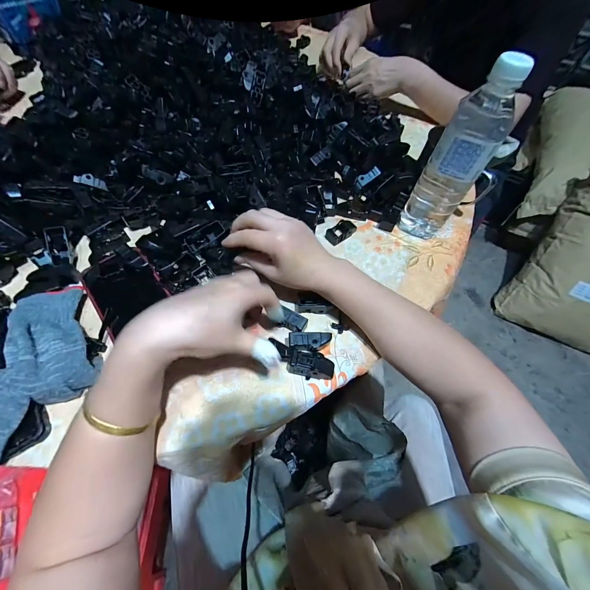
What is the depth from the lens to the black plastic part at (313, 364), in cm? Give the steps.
Edge pixels: (286, 362), (334, 367)
Physical span across the line of sight ≈ 5.3 cm
Span in pixels = √((334 − 286)² + (367 − 362)²) = 48 px
Focal length ≈ 280 px
Depth = focal length × physical span ÷ span in pixels = 280 × 5.3 ÷ 48 = 30.9 cm
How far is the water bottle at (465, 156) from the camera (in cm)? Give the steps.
Edge pixels: (521, 52), (418, 237)
Physical span across the line of sight ≈ 26.0 cm
Span in pixels = √((521 − 418)² + (237 − 52)²) = 212 px
Depth = focal length × physical span ÷ span in pixels = 280 × 26.0 ÷ 212 = 34.3 cm
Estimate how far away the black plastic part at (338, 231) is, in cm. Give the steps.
Edge pixels: (327, 241), (352, 223)
Physical span across the line of sight ≈ 4.5 cm
Span in pixels = √((352 − 327)² + (241 − 223)²) = 31 px
Depth = focal length × physical span ÷ span in pixels = 280 × 4.5 ÷ 31 = 40.6 cm
